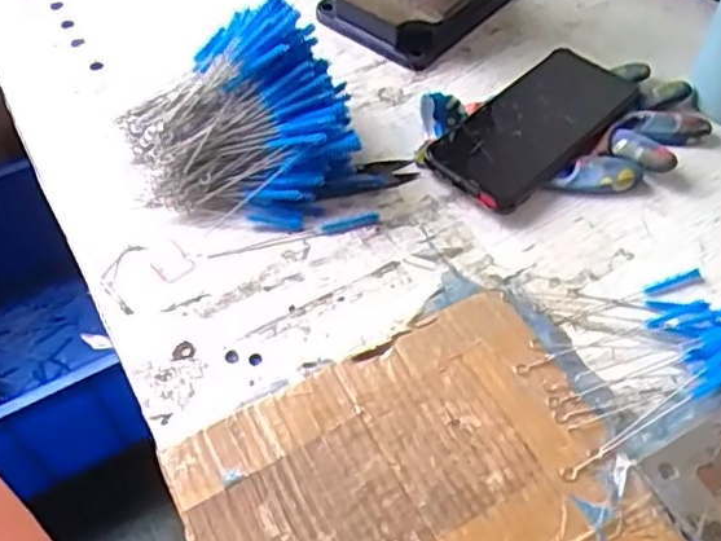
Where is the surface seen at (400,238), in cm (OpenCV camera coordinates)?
(2.6, -2.1, 50.5)

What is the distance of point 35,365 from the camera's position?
1.19 m

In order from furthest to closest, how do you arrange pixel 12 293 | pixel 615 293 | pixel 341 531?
pixel 12 293 > pixel 615 293 > pixel 341 531

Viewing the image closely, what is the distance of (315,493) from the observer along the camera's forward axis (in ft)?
1.33

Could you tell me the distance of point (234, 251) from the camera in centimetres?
50.1

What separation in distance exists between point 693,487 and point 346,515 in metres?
0.18

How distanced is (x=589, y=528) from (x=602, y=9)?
43.3cm

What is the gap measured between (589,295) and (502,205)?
8.3 centimetres

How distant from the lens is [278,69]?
1.656 feet

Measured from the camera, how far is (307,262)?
0.49 metres

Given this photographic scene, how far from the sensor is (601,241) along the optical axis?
1.655 ft

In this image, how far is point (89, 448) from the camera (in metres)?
1.05

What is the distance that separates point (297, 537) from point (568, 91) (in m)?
0.36

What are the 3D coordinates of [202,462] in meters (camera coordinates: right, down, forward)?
(-0.085, 0.104, 0.415)

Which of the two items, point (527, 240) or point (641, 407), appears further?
point (527, 240)

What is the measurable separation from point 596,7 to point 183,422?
1.550 ft

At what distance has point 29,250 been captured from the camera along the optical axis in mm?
1153

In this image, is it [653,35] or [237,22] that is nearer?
[237,22]

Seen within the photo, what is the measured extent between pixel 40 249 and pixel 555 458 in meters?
0.94

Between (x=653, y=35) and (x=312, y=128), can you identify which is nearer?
(x=312, y=128)

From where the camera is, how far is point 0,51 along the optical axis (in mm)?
726

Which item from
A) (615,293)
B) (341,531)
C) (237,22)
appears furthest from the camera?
(237,22)

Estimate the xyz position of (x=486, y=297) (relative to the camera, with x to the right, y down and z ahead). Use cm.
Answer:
(7.7, 1.6, 47.5)
